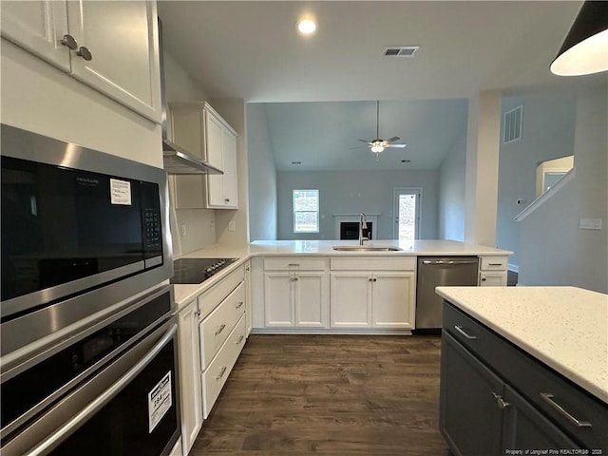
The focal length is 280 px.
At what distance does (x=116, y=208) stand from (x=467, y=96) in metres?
3.80

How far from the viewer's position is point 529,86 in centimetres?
311

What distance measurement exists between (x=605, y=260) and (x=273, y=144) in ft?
22.9

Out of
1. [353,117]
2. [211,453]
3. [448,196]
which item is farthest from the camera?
[448,196]

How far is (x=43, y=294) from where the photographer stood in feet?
2.01

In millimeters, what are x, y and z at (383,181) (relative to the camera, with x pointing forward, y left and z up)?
(9328, -2609, 1516)

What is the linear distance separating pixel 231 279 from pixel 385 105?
19.7 feet

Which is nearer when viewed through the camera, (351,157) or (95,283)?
(95,283)

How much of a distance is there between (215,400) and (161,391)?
0.82m

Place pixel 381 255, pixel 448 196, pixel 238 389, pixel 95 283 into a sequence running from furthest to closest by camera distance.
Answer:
1. pixel 448 196
2. pixel 381 255
3. pixel 238 389
4. pixel 95 283

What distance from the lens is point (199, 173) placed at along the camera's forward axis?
2.21 meters

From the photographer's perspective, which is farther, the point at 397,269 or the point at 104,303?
the point at 397,269

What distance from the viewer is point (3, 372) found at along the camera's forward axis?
53 cm

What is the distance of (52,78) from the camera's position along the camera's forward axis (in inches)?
27.8

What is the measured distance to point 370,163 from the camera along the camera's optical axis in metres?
8.97

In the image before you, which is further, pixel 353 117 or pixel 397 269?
pixel 353 117

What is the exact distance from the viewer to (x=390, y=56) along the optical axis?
2.47 m

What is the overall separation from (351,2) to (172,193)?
1.91 metres

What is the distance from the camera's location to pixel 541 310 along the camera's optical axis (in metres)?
1.18

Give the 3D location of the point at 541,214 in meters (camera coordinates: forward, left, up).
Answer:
(4.22, -3.54, 0.21)

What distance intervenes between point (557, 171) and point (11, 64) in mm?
7835

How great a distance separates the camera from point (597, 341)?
2.95ft

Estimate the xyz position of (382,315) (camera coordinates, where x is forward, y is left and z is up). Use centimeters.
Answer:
(290, -80, -90)
